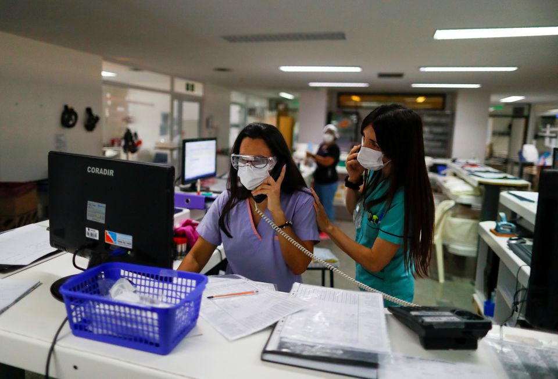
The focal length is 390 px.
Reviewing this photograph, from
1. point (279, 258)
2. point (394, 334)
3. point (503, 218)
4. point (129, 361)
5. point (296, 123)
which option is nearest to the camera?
point (129, 361)

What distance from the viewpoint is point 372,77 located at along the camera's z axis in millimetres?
7391

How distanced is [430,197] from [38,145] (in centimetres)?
539

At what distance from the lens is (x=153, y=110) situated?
822cm

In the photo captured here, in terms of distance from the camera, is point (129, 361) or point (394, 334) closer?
point (129, 361)

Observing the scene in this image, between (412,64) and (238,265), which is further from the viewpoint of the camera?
(412,64)

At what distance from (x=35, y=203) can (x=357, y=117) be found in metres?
7.77

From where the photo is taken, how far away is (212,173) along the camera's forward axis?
392 centimetres

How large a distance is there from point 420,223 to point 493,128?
15278 mm

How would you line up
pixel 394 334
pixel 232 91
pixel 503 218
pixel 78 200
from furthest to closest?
pixel 232 91, pixel 503 218, pixel 78 200, pixel 394 334

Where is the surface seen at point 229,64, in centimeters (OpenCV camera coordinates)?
(-84, -210, 658)

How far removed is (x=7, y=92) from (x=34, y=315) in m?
4.65

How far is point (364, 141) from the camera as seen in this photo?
66.5 inches

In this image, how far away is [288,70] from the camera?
6957 mm

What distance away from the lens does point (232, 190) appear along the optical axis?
5.77ft

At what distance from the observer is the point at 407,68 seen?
20.3 ft

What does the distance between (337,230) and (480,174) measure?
345cm

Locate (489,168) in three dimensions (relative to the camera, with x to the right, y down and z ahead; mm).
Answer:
(2695, -272, 5020)

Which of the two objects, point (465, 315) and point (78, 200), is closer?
point (465, 315)

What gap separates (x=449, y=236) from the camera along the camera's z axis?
4.23 metres

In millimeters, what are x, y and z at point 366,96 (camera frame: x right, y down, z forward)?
(2301, -2439, 10297)

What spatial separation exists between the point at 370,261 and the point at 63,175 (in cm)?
121

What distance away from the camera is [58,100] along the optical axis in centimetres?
551
